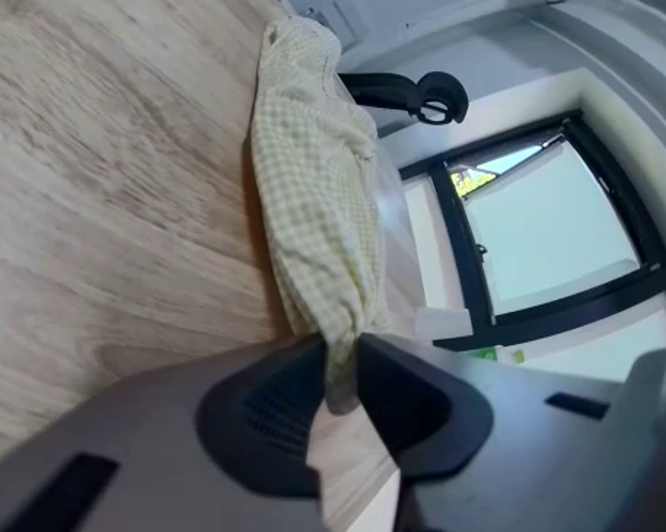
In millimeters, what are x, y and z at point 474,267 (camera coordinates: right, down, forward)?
(580, 22, 819)

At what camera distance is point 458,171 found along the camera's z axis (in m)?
1.04

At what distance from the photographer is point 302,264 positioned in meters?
0.12

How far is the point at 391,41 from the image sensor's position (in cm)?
86.5

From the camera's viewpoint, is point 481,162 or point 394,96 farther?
point 481,162

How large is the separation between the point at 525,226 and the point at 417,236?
1.966 feet

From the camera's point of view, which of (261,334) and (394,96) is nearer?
(261,334)

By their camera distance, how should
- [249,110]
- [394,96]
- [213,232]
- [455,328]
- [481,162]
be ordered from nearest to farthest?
1. [213,232]
2. [249,110]
3. [455,328]
4. [394,96]
5. [481,162]

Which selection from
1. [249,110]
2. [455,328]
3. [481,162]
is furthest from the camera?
[481,162]

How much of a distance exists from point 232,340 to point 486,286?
94.7 cm

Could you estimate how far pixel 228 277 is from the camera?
0.363 feet

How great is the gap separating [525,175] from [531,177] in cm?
3.6

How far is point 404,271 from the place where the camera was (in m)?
0.41

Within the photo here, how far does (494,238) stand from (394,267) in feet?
3.42

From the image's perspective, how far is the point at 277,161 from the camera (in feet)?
0.40

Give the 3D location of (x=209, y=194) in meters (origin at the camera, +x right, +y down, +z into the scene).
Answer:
(-0.067, -0.036, 0.105)

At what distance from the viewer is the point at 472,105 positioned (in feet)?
2.31

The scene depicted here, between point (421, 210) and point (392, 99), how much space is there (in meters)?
0.59

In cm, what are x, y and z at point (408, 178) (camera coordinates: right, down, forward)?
(42.4, -47.7, 111.1)

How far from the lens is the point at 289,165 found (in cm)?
12.3

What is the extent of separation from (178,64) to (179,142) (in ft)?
0.19

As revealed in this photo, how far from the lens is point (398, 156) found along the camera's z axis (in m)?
1.01

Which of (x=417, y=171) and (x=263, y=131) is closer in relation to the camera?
(x=263, y=131)
